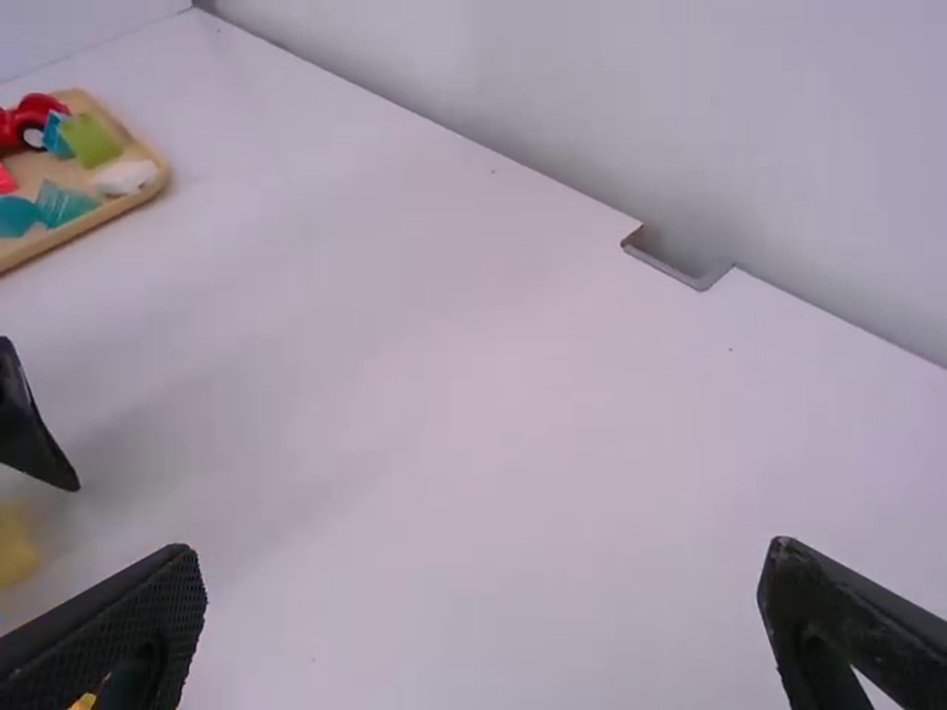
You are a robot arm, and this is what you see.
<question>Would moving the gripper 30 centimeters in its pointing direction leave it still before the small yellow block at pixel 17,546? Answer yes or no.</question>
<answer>No</answer>
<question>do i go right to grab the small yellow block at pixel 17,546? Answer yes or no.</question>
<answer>No</answer>
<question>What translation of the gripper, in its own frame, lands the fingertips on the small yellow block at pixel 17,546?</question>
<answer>22.7 centimeters to the left, 13.3 centimeters down, 14.4 centimeters forward</answer>
